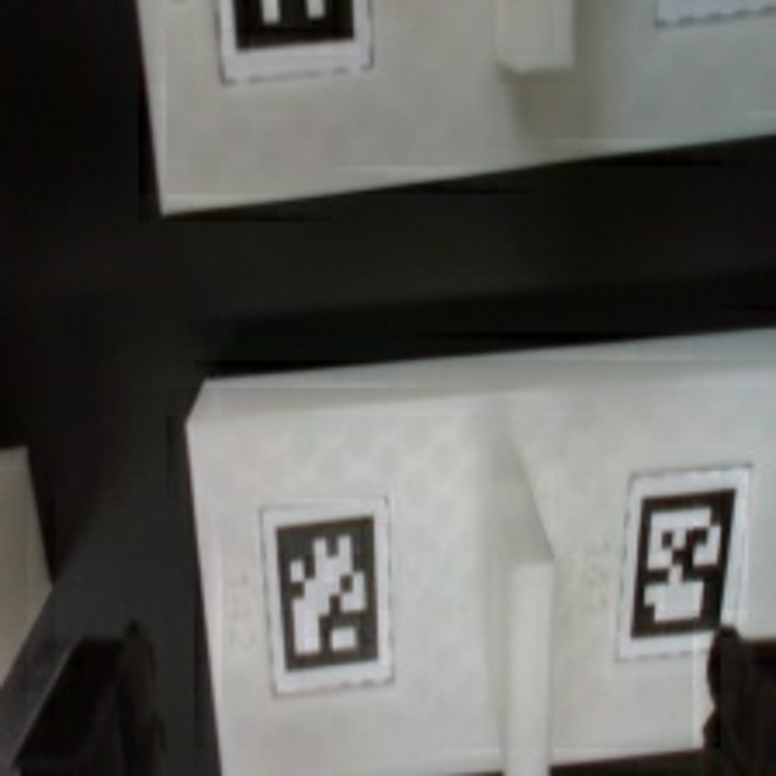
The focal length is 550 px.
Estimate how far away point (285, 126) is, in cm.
9.5
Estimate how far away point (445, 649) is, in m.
0.12
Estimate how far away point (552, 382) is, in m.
0.11
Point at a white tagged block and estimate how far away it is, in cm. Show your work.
Position in the image: (684, 535)
Edge pixels: (624, 558), (738, 567)
Apparent size = sqrt((738 - 624)**2 + (567 - 558)**2) = 114 px
Physical size ~ 2.5 cm
Depth = focal length * physical size / apparent size = 550 * 2.5 / 114 = 12.1 cm
